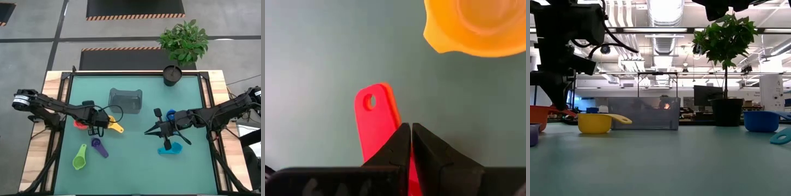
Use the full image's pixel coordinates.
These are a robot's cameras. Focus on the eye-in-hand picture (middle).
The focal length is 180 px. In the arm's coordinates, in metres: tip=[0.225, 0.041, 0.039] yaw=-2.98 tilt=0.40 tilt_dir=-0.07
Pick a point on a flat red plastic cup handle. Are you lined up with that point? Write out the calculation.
Flat red plastic cup handle: at (377, 117)
Spot straight below the gripper: (427, 108)
Offset right in the picture ≈ -0.021 m
Offset up in the picture ≈ 0.007 m (measured in the arm's xy plane; from this camera angle, the point appears below the landing spot)
Picture right, in the arm's axes = (cos(yaw), sin(yaw)) = (cos(-2.98), sin(-2.98)) = (-0.987, -0.161)
Picture up, in the arm's axes = (-sin(yaw), cos(yaw)) = (0.161, -0.987)
Move = offset right × picture right + offset up × picture up = -0.021 × (-0.987, -0.161) + 0.007 × (0.161, -0.987) = (0.022, -0.004) m
Target = tip + move = (0.225, 0.041) + (0.022, -0.004) = (0.247, 0.037) m
Length of the move = √(0.022² + (-0.004)²) = 0.022 m
Lined up (within 0.02 m)? 0.022 ≥ 0.02, so no
